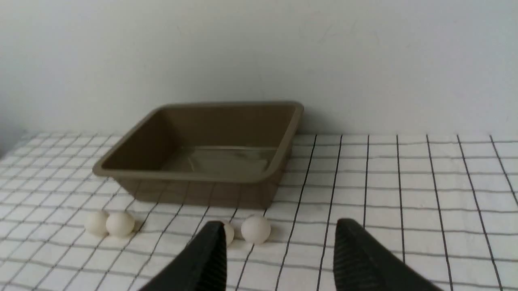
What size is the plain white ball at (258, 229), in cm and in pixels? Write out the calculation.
True size ≈ 4.1 cm
Opposite edges: (240, 229), (270, 229)
Apparent size = 270 - 240 = 30 px
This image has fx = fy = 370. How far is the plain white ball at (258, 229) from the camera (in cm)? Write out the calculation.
Depth = focal length * true size / apparent size = 370 * 4.1 / 30 = 50.6 cm
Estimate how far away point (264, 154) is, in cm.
67.5
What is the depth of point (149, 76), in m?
0.75
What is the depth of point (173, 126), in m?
0.74
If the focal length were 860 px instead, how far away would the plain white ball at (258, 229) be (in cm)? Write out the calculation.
Depth = focal length * true size / apparent size = 860 * 4.1 / 30 = 117.5 cm
